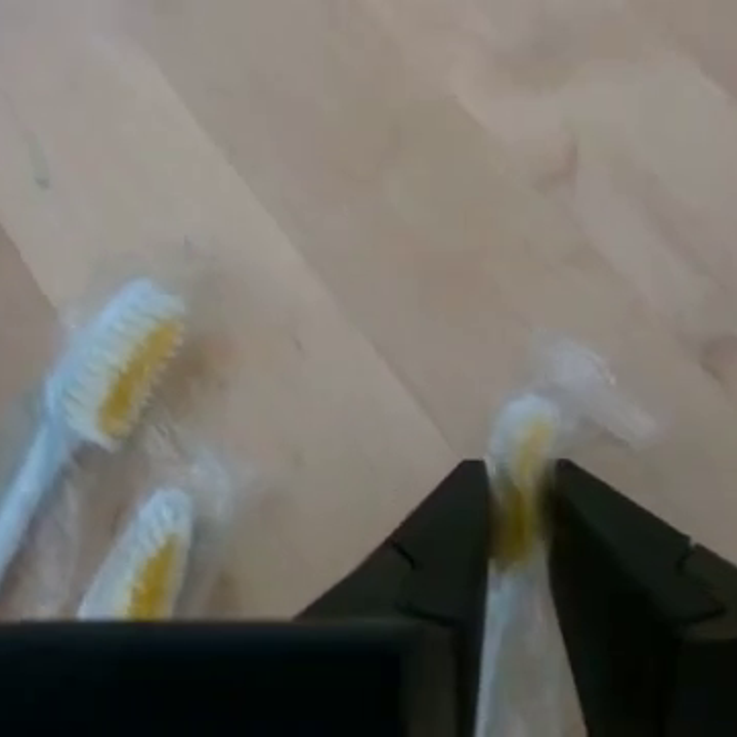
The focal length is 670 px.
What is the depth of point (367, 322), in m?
0.13
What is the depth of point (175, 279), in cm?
13.4
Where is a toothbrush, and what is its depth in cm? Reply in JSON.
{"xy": [134, 590], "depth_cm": 11.1}
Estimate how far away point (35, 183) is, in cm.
14.1
